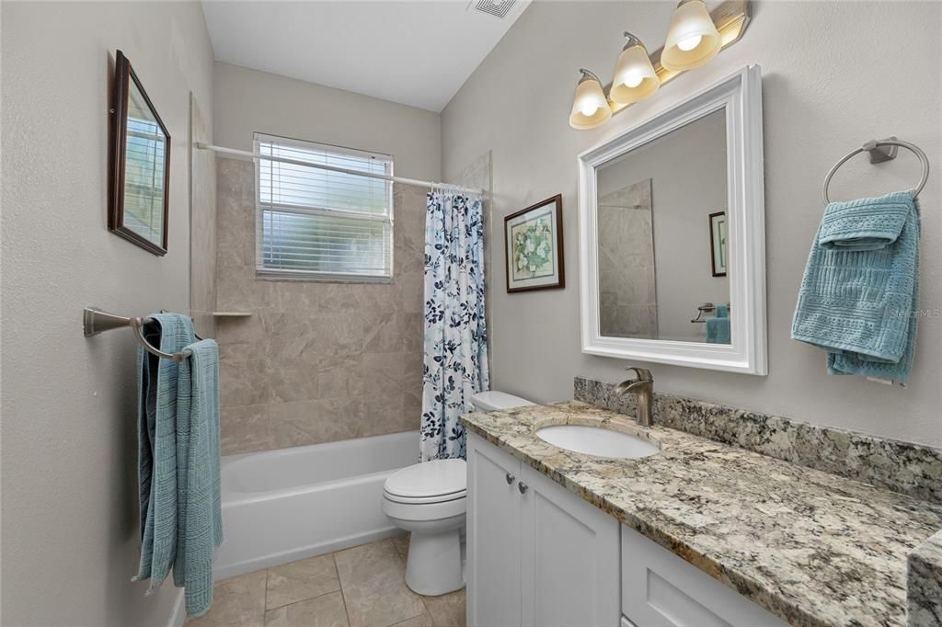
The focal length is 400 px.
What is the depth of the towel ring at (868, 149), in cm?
80.3
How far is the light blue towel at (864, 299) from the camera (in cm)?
77.7
